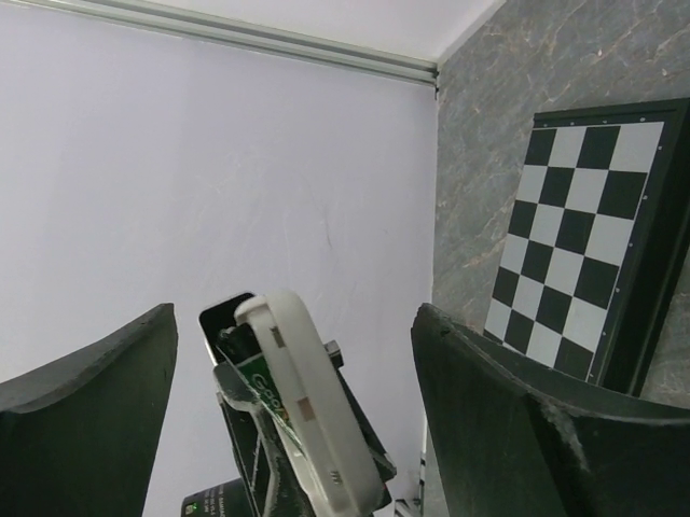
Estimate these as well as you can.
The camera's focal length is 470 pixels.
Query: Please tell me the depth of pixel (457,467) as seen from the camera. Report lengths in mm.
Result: 110 mm
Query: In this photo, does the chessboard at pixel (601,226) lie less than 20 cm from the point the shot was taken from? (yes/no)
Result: no
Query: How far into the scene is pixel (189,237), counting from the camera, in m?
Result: 0.687 m
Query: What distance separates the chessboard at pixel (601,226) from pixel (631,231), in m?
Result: 0.027 m
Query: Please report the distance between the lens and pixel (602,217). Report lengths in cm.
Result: 39.3 cm
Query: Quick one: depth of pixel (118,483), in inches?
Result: 3.7 in
